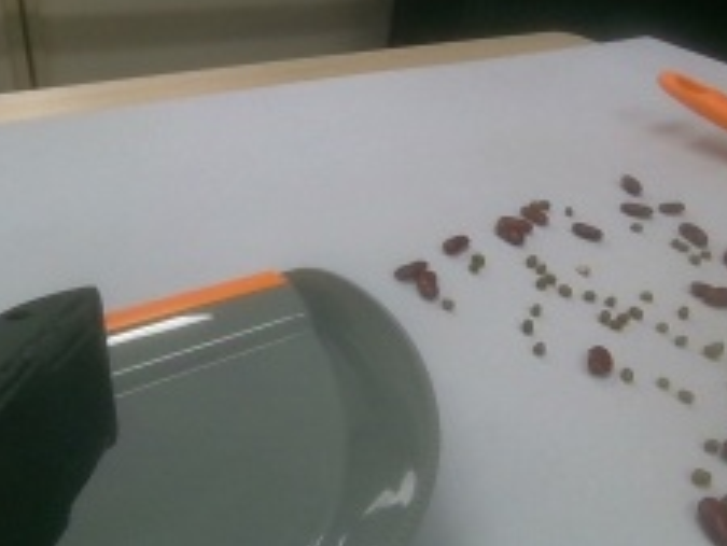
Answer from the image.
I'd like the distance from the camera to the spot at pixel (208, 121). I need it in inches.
Approximately 15.8 in.
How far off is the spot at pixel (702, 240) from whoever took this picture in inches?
Approximately 13.3 in.
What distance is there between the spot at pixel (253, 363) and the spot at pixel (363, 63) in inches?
Approximately 16.3 in.
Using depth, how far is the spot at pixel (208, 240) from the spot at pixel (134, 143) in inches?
Approximately 4.1 in.
